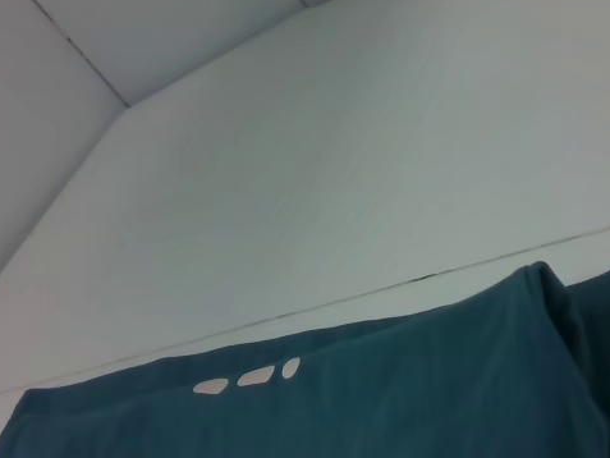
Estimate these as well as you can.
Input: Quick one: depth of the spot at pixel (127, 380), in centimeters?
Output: 59.8 cm
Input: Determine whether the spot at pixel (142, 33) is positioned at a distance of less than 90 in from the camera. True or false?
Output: true
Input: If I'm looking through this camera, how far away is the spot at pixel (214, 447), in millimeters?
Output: 465 mm
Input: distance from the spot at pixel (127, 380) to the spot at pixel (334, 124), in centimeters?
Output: 29.5 cm
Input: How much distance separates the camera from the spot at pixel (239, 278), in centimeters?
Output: 61.2 cm
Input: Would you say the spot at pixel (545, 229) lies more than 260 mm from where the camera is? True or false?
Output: true
